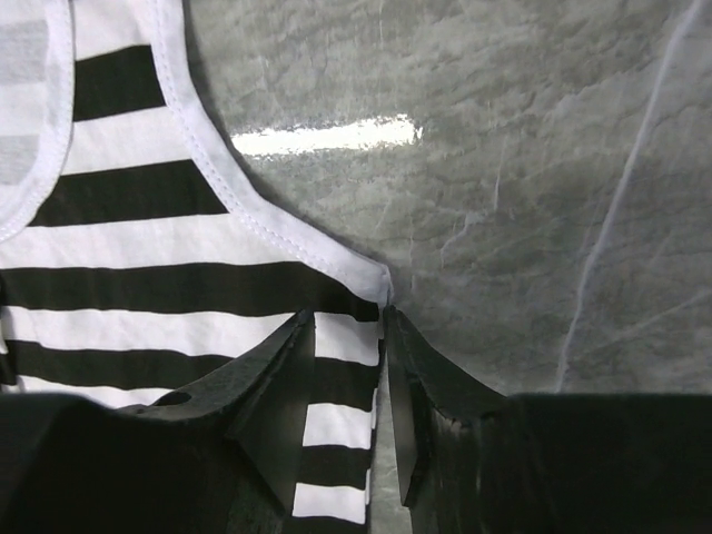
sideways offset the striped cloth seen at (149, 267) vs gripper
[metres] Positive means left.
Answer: +0.081
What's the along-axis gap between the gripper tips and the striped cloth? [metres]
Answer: 0.029
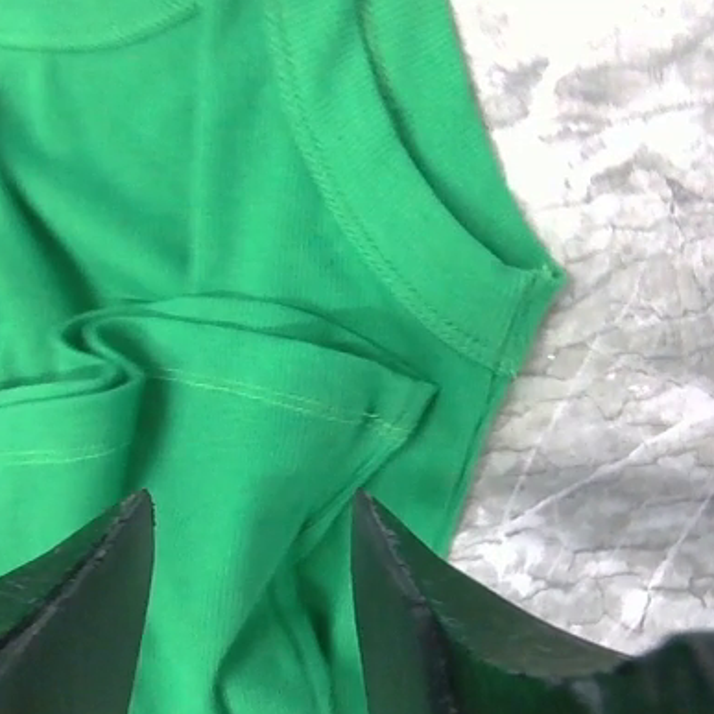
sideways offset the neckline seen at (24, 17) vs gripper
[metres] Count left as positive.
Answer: +0.070
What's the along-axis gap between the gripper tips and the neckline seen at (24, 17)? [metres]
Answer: 0.146
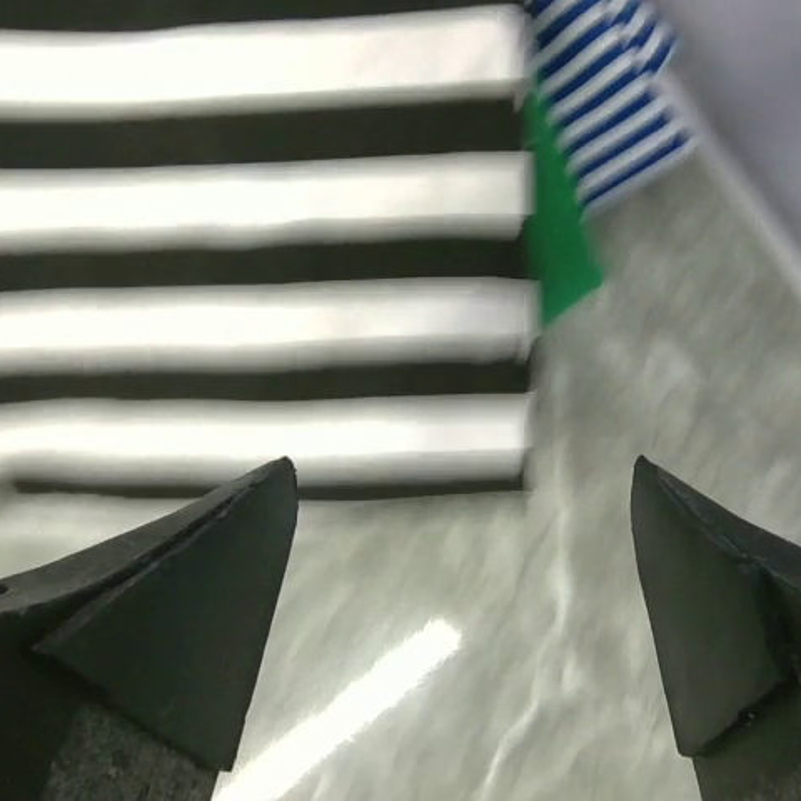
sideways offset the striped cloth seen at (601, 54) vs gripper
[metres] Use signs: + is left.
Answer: -0.047
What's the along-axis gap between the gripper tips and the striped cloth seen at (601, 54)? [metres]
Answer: 0.167
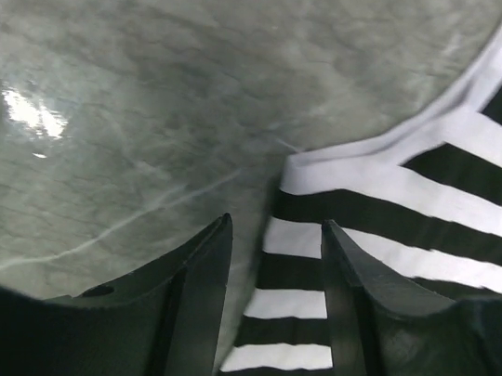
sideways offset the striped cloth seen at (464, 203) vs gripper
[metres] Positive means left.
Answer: -0.103
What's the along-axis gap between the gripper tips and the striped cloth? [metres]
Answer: 0.041
